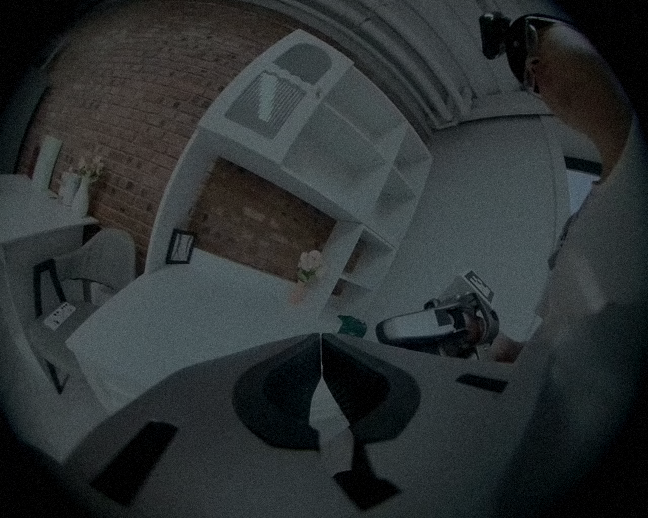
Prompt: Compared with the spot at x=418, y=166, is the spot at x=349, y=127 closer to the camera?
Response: Yes.

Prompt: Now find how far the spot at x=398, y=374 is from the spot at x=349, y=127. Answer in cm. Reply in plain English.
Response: The straight-line distance between the spot at x=349, y=127 and the spot at x=398, y=374 is 73.6 cm.

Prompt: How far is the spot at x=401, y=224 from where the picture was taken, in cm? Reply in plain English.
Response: Along the camera's viewing axis, the spot at x=401, y=224 is 78.7 cm out.

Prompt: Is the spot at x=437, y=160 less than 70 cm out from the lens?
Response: No.

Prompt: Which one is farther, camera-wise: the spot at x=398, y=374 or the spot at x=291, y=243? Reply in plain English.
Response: In terms of distance to the camera, between the spot at x=398, y=374 and the spot at x=291, y=243 the larger belongs to the spot at x=291, y=243.

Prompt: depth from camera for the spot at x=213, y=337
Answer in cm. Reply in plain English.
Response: From where the picture was taken, the spot at x=213, y=337 is about 32.8 cm away.

